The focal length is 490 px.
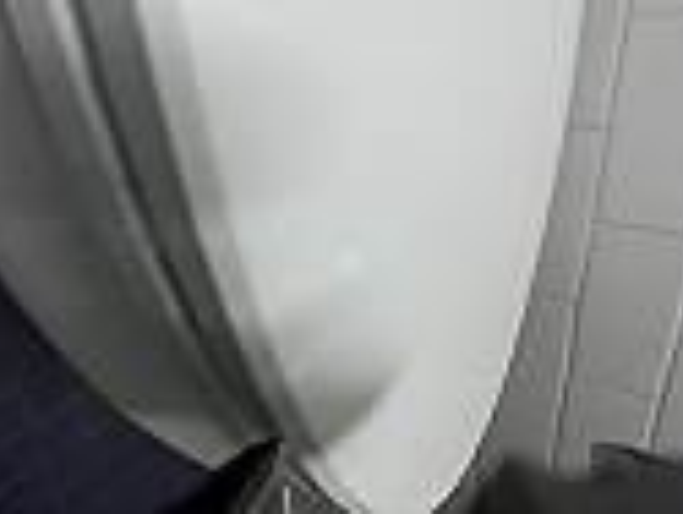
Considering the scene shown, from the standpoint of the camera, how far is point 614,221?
409mm

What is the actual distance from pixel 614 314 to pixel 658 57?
209 mm

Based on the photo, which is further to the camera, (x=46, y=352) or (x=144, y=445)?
(x=144, y=445)

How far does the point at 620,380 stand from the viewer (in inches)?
17.39

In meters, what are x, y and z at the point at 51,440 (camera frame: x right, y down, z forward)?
(-0.334, 0.211, 0.557)

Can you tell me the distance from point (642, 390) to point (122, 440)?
607 millimetres

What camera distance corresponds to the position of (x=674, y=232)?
15.23 inches

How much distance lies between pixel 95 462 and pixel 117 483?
53 millimetres

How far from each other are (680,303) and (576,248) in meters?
0.09

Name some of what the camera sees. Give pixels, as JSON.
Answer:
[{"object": "glossy lid", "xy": [363, 205]}]

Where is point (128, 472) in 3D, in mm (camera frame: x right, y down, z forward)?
(-287, 291, 650)

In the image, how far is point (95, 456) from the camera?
1.987ft

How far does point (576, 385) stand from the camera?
466 millimetres

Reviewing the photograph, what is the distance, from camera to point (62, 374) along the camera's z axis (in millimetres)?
561

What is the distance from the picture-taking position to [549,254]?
44.8 cm

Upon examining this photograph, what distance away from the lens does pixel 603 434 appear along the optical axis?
1.526ft

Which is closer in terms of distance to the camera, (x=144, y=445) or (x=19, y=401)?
(x=19, y=401)

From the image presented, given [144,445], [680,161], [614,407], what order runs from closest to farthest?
1. [680,161]
2. [614,407]
3. [144,445]
